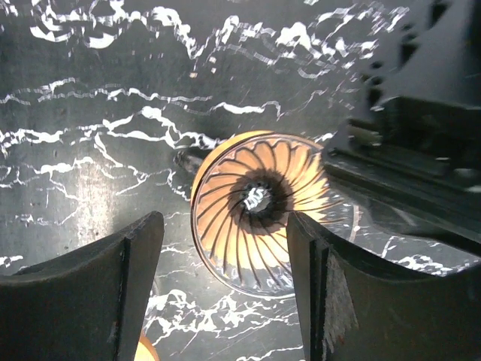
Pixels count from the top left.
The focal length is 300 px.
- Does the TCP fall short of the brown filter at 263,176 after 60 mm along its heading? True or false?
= True
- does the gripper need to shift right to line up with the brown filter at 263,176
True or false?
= True
